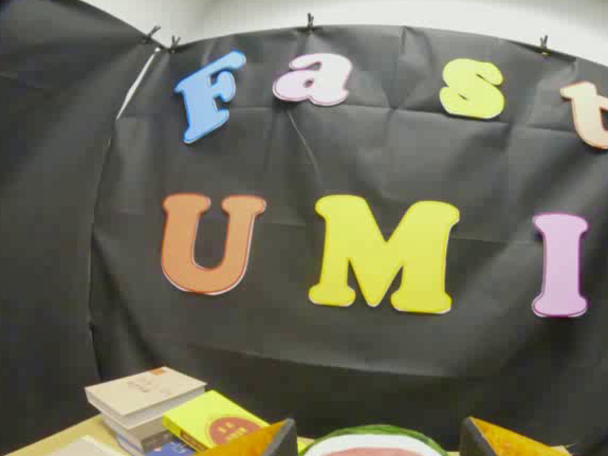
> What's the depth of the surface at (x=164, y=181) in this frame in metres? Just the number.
1.018
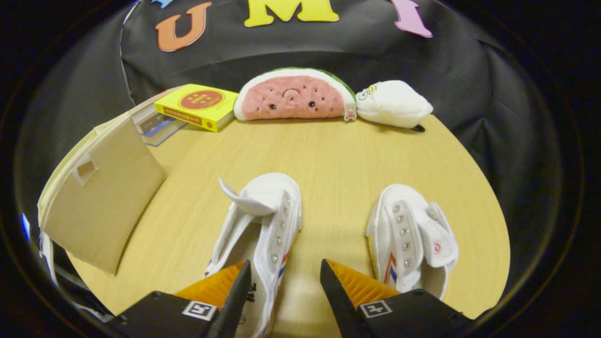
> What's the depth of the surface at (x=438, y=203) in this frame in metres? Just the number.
0.210
